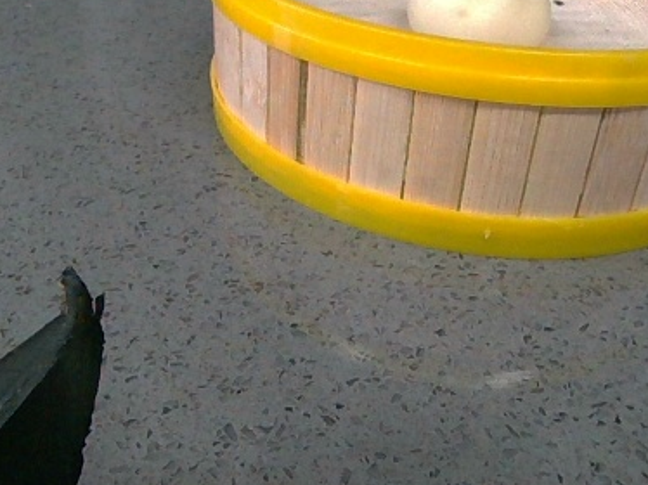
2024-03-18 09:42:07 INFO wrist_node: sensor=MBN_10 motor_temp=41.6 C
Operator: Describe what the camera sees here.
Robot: A round container with pale wooden slats and yellow bands sits on a grey speckled surface, with a pale, rounded item partly visible inside it. A dark, pointed gripper finger reaches in from the lower left.
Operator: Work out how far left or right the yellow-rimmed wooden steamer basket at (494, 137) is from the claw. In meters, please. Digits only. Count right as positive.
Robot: +0.040
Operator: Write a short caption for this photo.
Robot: A gripper's view of a steamer basket on a speckled countertop.
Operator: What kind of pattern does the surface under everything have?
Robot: It is grey and speckled with many small, dark and light flecks.
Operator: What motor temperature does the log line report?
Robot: 41.6 C
